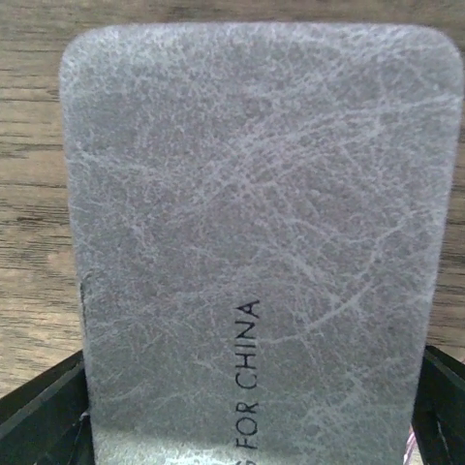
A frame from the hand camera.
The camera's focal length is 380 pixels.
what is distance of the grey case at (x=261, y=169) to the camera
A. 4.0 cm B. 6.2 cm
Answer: B
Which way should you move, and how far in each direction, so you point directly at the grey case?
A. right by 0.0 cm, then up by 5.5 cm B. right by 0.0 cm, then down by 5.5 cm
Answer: A
